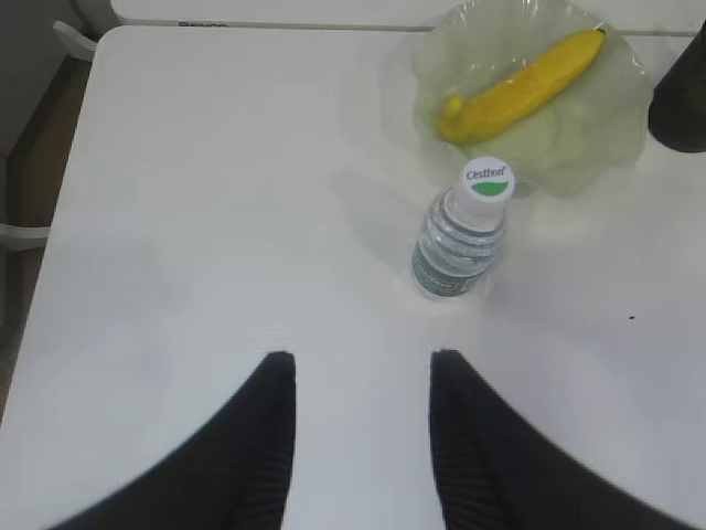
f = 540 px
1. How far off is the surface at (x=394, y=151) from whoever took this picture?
52.4 cm
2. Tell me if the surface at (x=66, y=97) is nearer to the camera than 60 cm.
No
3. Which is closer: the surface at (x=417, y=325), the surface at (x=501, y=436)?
The surface at (x=501, y=436)
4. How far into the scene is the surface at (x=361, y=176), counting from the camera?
51.5 cm
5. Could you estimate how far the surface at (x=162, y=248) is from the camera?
49.3 cm
